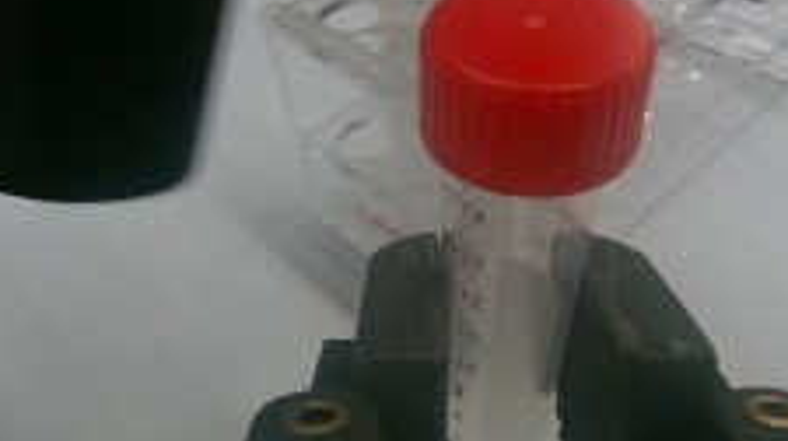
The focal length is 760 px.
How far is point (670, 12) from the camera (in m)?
0.179
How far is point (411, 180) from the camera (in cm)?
19.0
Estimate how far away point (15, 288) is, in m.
0.233
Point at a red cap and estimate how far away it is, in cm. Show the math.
Position in the image: (537, 43)
Opposite edges: (422, 84), (649, 84)
Apparent span = 649 - 422 = 227 px
Real span ≈ 1.7 cm
Depth = focal length * real span / apparent span = 760 * 1.7 / 227 = 5.7 cm
